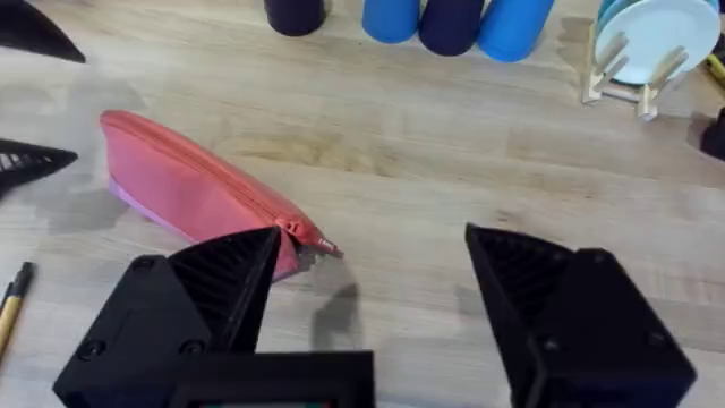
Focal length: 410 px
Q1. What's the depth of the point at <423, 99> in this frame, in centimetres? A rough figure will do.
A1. 50 centimetres or so.

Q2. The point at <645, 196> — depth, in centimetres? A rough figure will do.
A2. 47 centimetres or so.

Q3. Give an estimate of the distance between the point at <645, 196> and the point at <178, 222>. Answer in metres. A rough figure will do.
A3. Straight line: 0.50 metres.

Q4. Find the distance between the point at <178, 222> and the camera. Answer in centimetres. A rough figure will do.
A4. Close to 40 centimetres.

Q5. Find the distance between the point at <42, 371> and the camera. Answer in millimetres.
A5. Maybe 381 millimetres.

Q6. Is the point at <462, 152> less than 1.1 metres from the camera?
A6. yep

